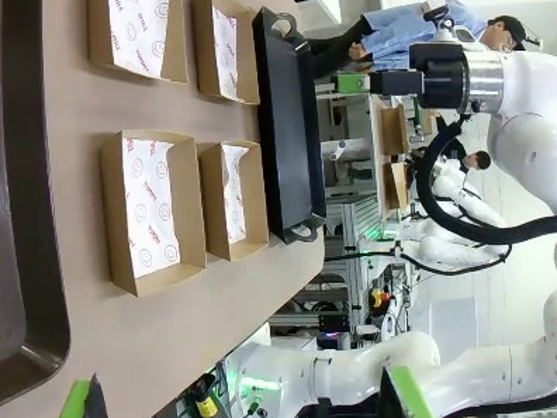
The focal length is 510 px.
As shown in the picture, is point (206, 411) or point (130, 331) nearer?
point (130, 331)

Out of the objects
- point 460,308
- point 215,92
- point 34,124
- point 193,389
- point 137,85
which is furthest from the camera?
point 460,308

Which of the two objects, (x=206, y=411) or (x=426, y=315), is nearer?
(x=206, y=411)

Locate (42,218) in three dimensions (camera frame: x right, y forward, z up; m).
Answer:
(-0.164, 0.331, -0.006)

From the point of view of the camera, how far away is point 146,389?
1.546 ft

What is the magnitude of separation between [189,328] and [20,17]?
37.8cm

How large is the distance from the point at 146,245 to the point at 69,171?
124 mm

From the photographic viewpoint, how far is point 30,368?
313 millimetres

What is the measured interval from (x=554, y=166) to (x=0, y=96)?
601 mm

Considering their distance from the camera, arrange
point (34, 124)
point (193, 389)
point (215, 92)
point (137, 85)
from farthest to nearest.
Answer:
point (193, 389)
point (215, 92)
point (137, 85)
point (34, 124)

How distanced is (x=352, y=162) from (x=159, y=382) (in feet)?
8.417

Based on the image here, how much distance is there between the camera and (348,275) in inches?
99.50

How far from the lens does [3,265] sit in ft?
1.036

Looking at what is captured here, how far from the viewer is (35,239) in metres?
0.330

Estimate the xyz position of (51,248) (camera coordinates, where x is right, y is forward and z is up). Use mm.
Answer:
(-159, 333, -27)

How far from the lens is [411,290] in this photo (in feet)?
10.100

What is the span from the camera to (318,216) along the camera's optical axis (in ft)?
3.466

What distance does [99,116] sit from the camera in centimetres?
43.8

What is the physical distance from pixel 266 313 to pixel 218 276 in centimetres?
18.5

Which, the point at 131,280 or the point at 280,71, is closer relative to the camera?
the point at 131,280

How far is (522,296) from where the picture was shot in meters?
3.697

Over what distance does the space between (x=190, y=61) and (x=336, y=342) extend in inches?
93.71

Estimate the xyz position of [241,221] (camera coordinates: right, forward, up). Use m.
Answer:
(-0.052, 0.709, -0.018)
